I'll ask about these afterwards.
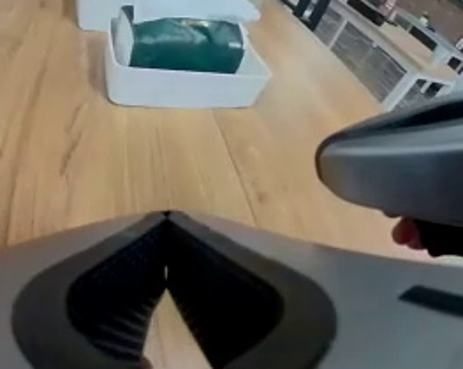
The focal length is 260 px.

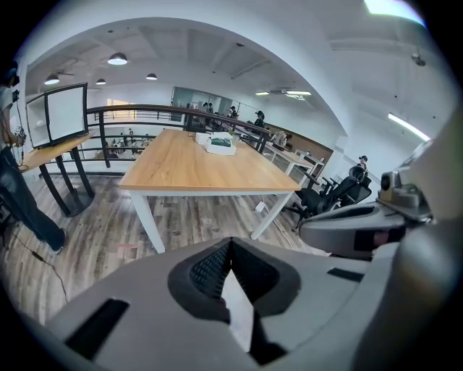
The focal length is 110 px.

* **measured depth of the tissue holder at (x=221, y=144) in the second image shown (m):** 0.743
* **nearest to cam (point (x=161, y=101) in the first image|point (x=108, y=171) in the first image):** point (x=108, y=171) in the first image
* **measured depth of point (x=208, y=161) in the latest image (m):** 0.606
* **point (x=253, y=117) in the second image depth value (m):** 5.643
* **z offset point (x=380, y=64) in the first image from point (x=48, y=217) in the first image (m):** 3.325
